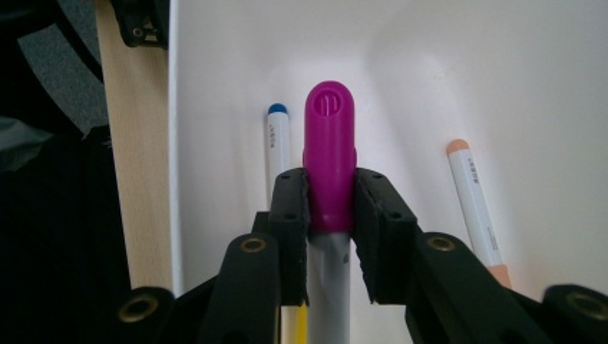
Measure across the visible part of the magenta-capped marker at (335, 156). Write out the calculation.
True size ≈ 1.8 cm
Edges: (303, 156), (354, 156)
Size in pixels = 354 - 303 = 51 px
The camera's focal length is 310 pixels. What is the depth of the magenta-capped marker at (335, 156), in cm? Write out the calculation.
Distance = focal length × true size / size in pixels = 310 × 1.8 / 51 = 10.9 cm
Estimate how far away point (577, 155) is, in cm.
16.2
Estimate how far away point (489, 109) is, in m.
0.219
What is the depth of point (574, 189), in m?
0.166
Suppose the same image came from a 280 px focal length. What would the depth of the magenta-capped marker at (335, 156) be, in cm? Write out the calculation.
Distance = focal length × true size / size in pixels = 280 × 1.8 / 51 = 9.9 cm
